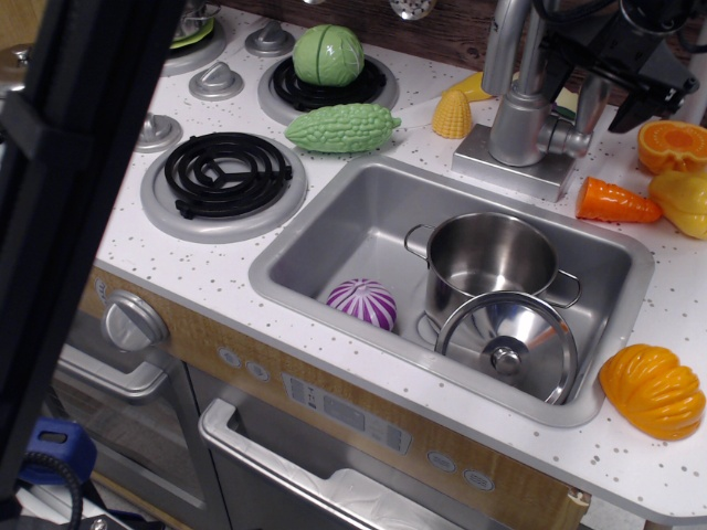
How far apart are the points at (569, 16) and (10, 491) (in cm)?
42.2
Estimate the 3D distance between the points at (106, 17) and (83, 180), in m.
0.039
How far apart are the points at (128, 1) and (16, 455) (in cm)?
12.9
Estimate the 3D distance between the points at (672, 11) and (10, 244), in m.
0.371
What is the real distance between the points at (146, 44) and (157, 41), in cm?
0.3
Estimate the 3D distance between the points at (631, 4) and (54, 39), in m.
0.353
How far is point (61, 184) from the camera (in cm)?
15.6
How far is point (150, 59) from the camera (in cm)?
15.6
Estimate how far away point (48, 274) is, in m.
0.167
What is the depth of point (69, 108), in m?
0.148
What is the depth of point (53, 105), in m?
0.150
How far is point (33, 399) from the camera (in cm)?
18.4
